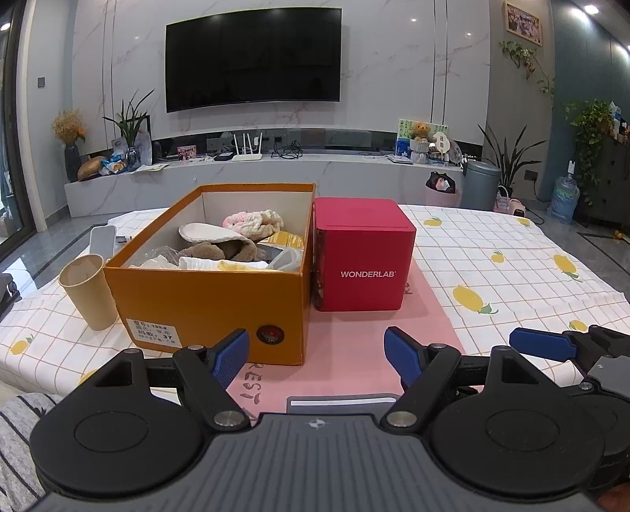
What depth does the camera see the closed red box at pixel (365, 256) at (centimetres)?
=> 33.4 cm
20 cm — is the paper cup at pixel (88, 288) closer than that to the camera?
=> No
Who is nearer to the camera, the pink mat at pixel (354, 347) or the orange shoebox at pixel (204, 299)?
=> The orange shoebox
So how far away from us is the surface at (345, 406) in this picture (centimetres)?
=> 23.4 cm
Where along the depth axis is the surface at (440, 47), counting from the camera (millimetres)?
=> 1549 mm
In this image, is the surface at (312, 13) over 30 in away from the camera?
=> Yes
